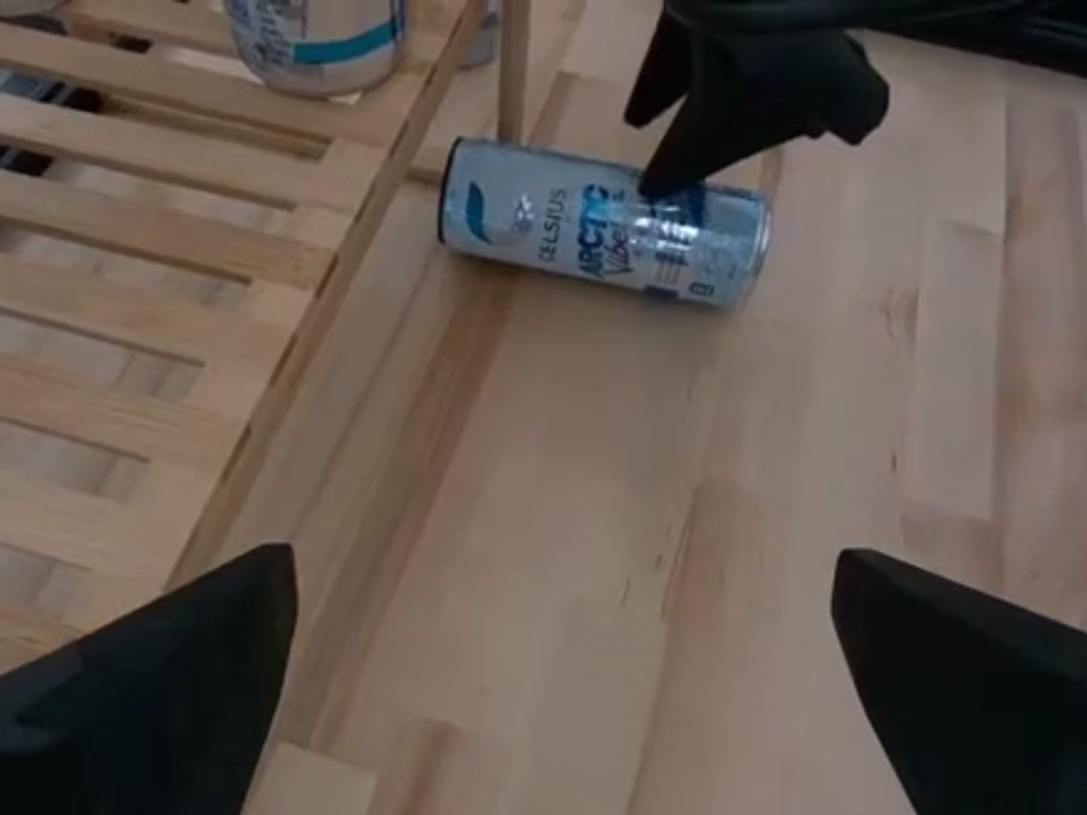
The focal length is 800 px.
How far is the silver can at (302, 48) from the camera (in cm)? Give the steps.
Actual span ≈ 4.6 cm
Edges: (238, 48), (402, 48)
Apparent span = 402 − 238 = 164 px
Depth = focal length × actual span / apparent span = 800 × 4.6 / 164 = 22.4 cm
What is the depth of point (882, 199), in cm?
46.4
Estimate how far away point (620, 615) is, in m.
0.337
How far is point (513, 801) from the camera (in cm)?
30.1
